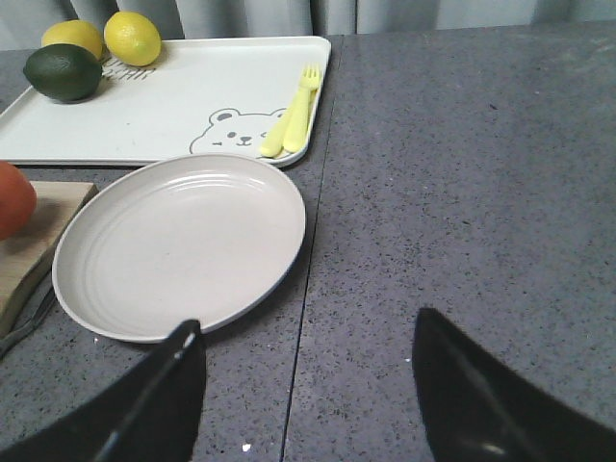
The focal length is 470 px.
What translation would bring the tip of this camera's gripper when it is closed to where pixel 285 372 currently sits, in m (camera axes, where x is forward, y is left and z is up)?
(0.194, 0.016, -0.068)

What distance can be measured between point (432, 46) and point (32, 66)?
0.485 meters

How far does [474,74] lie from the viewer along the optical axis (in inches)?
21.62

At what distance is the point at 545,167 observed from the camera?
42.4 cm

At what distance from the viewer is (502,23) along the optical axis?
640 mm

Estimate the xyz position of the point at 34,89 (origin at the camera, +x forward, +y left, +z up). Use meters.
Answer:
(0.609, 0.345, 0.167)

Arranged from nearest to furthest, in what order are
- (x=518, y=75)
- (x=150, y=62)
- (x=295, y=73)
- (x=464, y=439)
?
(x=464, y=439)
(x=518, y=75)
(x=295, y=73)
(x=150, y=62)

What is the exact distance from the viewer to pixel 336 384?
0.301m

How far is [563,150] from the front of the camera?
438 mm

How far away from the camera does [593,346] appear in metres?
0.302

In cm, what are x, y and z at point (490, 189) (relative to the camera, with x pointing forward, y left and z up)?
(41.2, -16.0, 2.7)

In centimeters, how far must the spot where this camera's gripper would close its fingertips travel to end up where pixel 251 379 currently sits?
21.0

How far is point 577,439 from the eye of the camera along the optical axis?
63 mm

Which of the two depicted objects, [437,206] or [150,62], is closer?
[437,206]

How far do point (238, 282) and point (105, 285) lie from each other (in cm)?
10.6

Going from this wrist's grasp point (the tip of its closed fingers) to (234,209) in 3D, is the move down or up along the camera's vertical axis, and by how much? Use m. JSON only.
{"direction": "up", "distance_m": 0.041}

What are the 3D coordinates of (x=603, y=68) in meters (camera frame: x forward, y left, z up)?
(0.529, -0.331, 0.167)

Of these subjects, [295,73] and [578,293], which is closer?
[578,293]

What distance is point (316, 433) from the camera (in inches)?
11.06

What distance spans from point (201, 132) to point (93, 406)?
1.526 ft

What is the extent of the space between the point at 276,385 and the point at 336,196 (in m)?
0.182

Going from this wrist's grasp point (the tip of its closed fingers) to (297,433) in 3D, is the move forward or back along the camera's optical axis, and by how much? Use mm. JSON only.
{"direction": "forward", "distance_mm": 166}

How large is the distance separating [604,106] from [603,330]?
27.5cm

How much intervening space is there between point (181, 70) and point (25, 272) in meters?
0.343

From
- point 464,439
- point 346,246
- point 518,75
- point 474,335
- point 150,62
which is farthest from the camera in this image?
point 150,62

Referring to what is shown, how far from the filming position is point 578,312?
320 mm

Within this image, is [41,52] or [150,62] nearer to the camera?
[41,52]
